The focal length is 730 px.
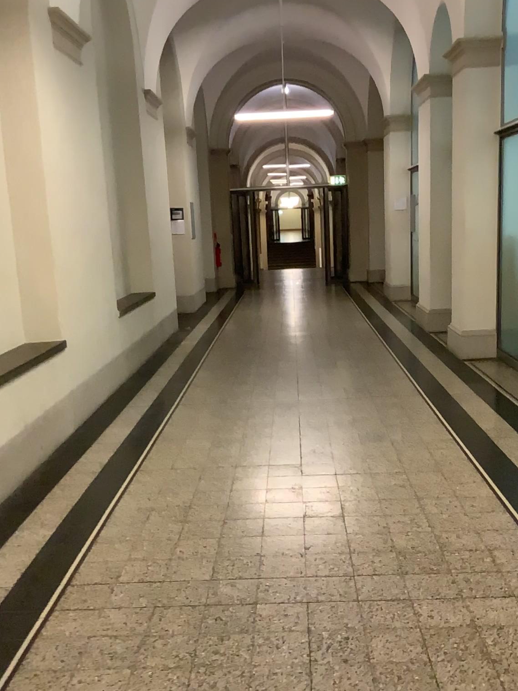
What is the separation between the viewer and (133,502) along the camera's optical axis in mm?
3922

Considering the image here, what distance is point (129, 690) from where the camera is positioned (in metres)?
2.35

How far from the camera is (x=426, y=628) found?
260cm

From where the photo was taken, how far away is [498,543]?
127 inches

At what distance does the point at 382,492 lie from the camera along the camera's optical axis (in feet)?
12.8

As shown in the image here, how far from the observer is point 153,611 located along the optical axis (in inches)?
111

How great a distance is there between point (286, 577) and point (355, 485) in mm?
1092

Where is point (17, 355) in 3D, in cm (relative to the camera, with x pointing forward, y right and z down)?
(463, -154, 7)

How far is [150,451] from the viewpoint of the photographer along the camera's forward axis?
4.78 m

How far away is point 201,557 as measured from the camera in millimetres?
3264

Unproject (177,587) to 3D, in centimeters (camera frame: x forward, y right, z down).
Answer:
(300, -34, 100)

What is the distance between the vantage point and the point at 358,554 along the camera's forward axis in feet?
10.6

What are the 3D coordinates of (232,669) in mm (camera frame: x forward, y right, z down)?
(2425, -90, 1087)

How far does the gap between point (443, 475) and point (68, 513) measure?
2.08m
